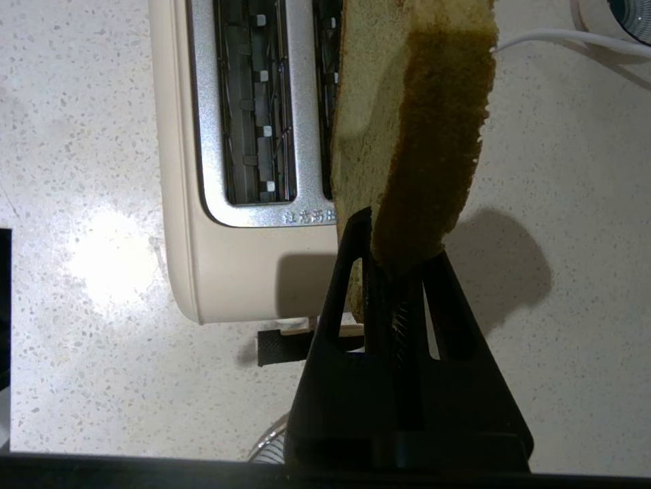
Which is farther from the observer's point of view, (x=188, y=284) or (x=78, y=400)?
(x=78, y=400)

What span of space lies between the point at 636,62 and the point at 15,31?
524 millimetres

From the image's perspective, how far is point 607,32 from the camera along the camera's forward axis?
13.93 inches

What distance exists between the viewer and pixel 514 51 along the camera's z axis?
37.9 cm

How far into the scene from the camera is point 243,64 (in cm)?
18.5

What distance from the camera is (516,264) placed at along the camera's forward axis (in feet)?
1.281

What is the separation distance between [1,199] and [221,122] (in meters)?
0.229

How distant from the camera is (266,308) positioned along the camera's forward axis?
19.4 cm

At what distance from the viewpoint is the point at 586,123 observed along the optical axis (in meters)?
0.395

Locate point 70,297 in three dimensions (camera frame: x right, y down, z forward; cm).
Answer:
(-18.8, 3.9, 32.7)

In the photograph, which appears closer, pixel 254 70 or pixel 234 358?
pixel 254 70

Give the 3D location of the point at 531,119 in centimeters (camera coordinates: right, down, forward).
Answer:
(18.6, -11.3, 38.4)

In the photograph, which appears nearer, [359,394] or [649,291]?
[359,394]

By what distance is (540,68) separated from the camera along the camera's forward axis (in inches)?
15.10

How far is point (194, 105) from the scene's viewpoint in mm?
181

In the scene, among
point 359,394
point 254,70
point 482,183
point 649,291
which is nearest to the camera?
point 359,394

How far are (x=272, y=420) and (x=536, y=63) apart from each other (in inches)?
15.21

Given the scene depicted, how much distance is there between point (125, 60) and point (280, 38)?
0.631 ft

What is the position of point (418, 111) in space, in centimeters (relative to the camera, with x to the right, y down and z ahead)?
(1.5, -2.1, 6.9)

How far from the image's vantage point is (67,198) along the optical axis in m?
0.323

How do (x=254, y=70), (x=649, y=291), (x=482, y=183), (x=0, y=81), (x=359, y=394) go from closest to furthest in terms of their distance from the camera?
(x=359, y=394) < (x=254, y=70) < (x=0, y=81) < (x=482, y=183) < (x=649, y=291)

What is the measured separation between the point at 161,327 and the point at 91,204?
0.105m

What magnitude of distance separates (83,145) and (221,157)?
19.5cm
